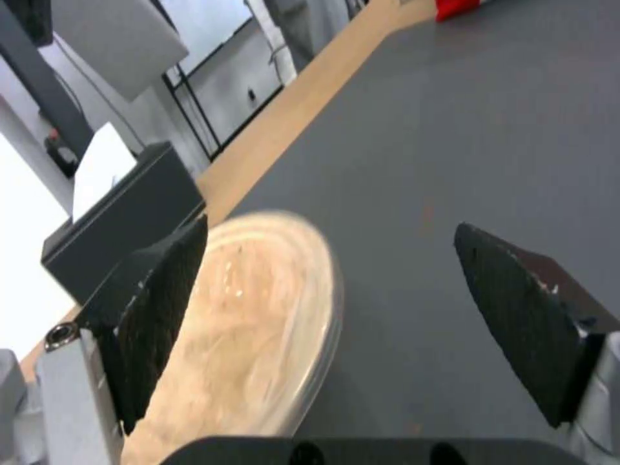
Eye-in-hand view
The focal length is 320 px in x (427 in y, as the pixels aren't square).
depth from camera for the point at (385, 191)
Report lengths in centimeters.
33.0 centimeters
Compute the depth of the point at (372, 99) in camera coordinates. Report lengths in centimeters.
48.0 centimeters
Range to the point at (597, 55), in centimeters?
28.3 centimeters
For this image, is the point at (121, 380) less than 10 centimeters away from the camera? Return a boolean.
true
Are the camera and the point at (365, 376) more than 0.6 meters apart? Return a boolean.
false
